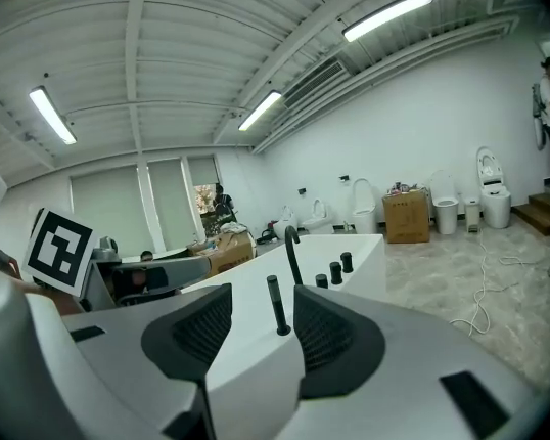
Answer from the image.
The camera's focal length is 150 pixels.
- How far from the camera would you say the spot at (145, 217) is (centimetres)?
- Approximately 365 cm.
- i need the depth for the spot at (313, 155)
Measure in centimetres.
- I'd say 455 cm.
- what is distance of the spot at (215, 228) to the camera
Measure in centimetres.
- Somewhere near 506 cm.
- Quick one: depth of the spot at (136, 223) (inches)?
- It's about 138 in away.
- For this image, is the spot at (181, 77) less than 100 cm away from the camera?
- Nope
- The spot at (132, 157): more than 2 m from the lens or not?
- Yep
